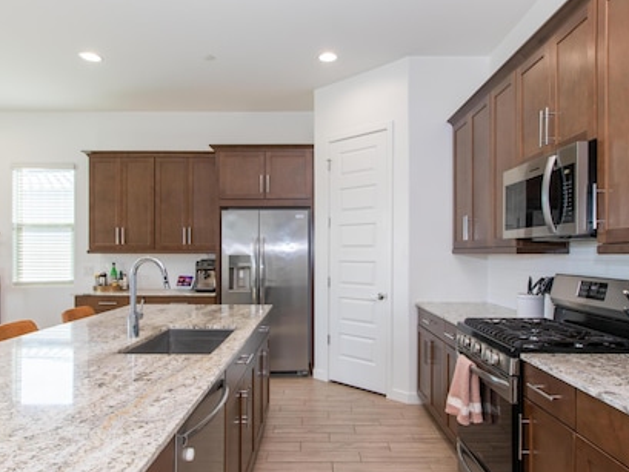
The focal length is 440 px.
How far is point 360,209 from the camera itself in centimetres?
419

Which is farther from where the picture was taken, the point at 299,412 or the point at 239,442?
the point at 299,412

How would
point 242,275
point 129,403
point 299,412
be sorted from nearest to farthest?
point 129,403 < point 299,412 < point 242,275

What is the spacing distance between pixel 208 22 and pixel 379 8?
1275mm

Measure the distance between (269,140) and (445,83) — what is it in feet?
7.77

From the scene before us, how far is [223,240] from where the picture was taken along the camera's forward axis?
4702 millimetres

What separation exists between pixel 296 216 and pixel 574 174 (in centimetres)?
302

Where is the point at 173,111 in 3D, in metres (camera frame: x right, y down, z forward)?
(-1.77, -1.55, 5.60)

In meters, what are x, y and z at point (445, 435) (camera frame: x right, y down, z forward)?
(0.91, 1.39, 2.99)

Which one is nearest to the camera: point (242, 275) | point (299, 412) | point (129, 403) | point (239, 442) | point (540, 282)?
point (129, 403)

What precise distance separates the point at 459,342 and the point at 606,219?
103cm

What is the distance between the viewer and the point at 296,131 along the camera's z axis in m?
5.55

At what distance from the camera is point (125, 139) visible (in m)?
5.63

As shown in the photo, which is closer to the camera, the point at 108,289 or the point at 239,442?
the point at 239,442

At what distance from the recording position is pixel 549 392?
1.63 meters

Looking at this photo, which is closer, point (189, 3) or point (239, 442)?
point (239, 442)

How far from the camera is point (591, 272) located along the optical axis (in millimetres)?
2406

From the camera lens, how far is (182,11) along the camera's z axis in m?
3.25

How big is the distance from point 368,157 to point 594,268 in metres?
2.25

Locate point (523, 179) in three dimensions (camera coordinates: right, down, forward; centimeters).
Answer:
(114, -31, 240)

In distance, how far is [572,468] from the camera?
1.47 m

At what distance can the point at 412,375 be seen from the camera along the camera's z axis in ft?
12.4

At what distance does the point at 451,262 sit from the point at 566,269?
4.04ft
